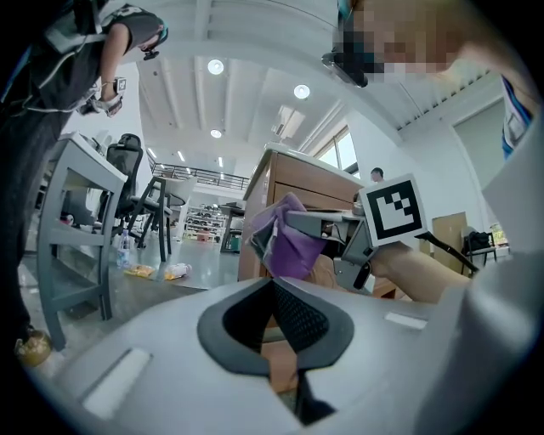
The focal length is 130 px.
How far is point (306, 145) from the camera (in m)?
5.668
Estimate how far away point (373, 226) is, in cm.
11.7
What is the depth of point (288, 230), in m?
0.212
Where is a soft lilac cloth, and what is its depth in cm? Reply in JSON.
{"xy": [291, 256], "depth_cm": 21.0}
